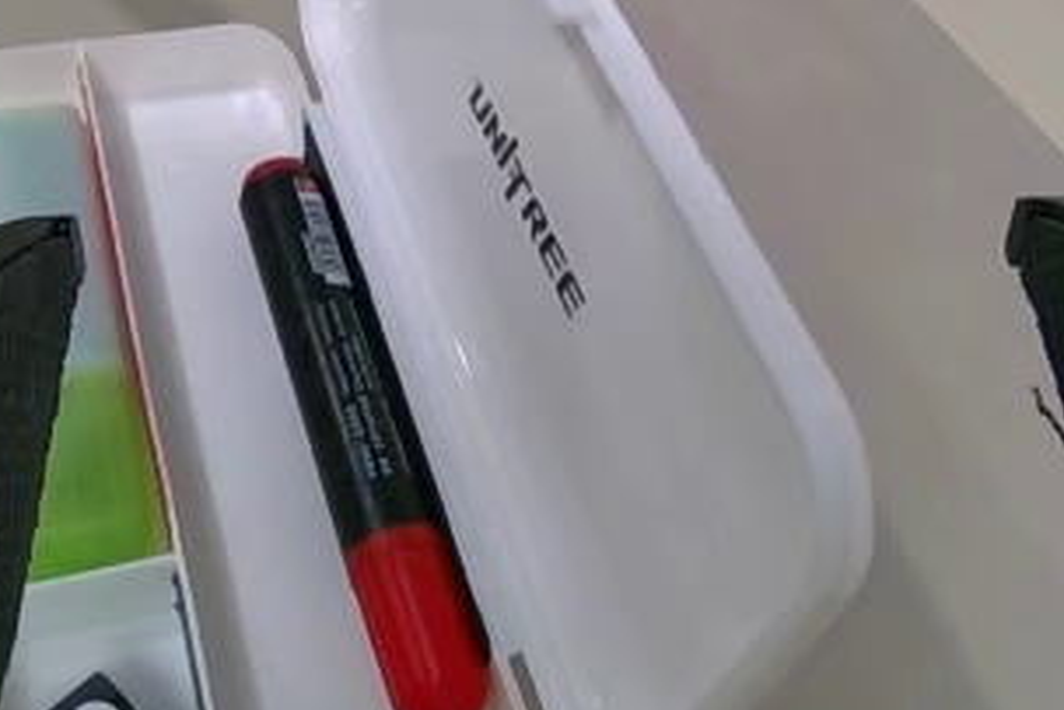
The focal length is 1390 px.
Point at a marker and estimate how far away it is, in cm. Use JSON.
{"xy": [407, 582], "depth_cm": 22.5}
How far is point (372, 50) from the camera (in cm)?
28.4
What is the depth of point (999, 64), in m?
0.36
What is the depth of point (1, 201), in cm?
28.9
